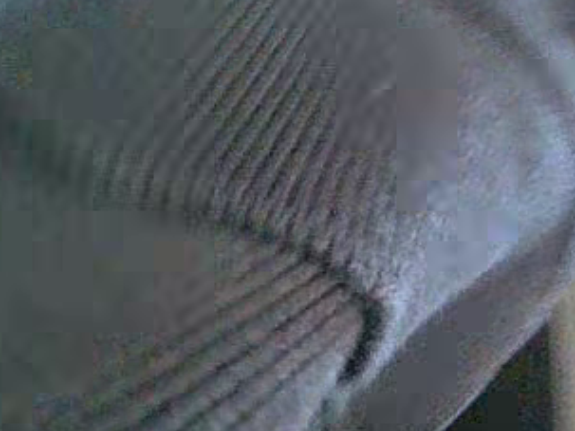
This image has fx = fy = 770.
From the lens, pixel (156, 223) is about 2.4 in away.
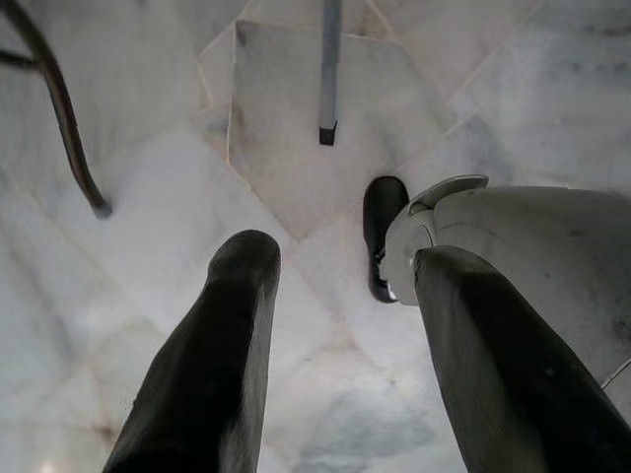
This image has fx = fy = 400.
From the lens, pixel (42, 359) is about 26.4 in away.
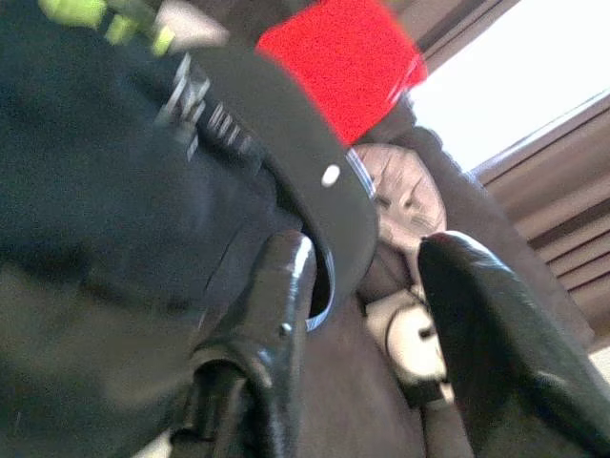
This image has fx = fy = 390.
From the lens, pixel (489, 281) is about 2.8 in away.
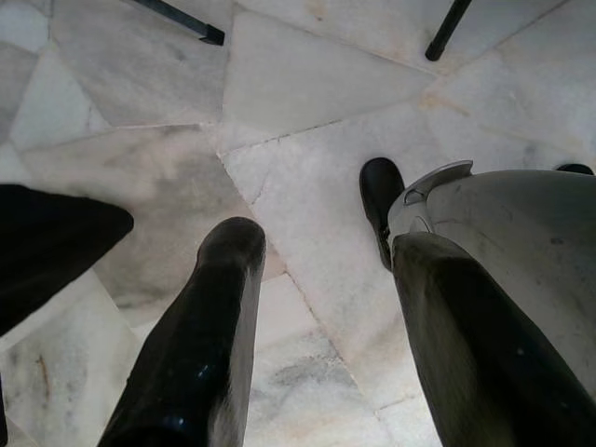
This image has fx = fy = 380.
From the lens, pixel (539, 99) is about 22.6 in away.
